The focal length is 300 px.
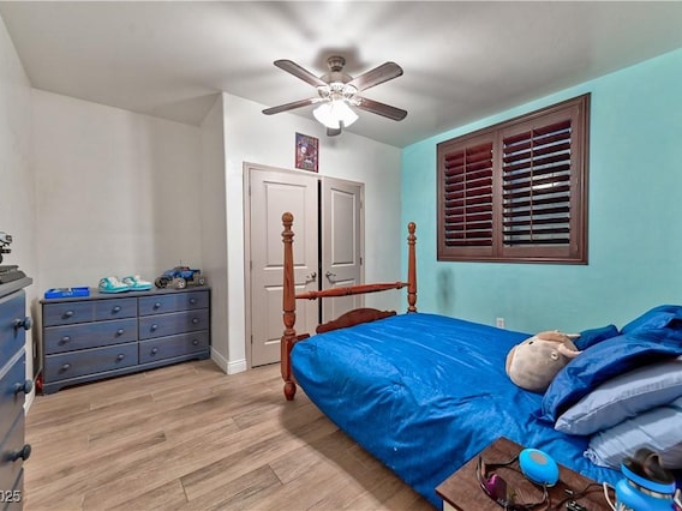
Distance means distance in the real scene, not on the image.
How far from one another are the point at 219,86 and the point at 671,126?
3.54m

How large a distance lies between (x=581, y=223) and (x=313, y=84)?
2.52 m

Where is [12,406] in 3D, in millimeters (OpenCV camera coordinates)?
(-1028, 471, 919)

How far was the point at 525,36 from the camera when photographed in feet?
6.68

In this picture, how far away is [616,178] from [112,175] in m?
4.61

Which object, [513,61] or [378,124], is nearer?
[513,61]

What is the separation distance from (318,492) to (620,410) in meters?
1.27

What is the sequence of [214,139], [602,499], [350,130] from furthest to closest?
[350,130], [214,139], [602,499]

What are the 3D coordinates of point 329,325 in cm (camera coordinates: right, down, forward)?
(-9, 54, 229)

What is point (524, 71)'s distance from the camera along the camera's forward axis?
2.44m

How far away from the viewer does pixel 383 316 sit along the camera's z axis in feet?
8.80

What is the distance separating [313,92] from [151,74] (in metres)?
1.33

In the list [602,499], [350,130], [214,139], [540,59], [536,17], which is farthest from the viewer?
[350,130]

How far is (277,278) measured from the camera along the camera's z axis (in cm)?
312

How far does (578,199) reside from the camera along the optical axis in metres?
2.66

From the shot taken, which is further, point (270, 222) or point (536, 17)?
point (270, 222)

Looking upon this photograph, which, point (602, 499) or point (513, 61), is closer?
point (602, 499)

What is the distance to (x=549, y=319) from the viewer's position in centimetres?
285

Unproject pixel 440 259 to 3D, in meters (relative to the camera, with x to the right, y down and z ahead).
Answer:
(1.24, 0.05, 3.77)

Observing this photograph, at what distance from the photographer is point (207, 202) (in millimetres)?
3179

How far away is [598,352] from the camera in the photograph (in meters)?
1.11

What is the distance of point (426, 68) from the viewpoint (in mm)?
2391

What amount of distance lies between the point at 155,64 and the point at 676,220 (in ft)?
13.2
